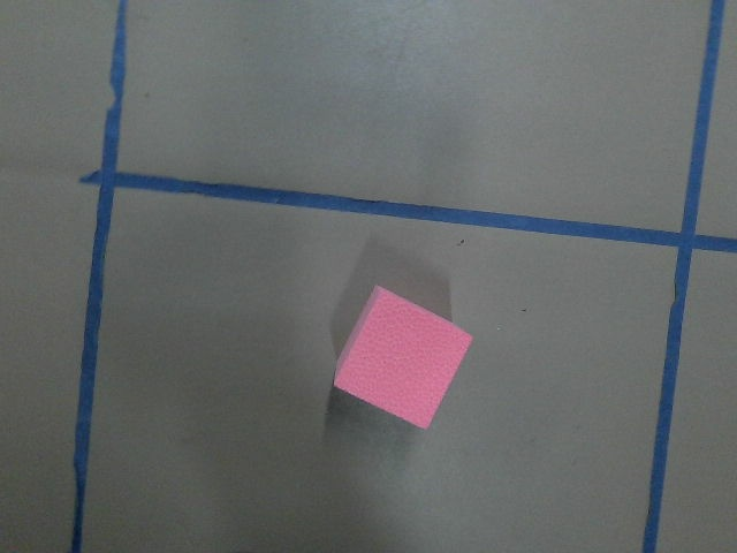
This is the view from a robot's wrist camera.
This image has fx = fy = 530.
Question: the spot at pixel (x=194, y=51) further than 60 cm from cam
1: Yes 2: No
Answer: 2

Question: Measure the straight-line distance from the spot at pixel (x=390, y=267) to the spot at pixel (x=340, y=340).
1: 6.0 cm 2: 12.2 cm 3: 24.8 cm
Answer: 1

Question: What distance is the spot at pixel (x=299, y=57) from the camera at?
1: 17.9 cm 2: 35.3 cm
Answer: 2

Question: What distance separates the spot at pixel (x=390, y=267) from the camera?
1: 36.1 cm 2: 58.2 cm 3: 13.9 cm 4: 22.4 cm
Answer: 1

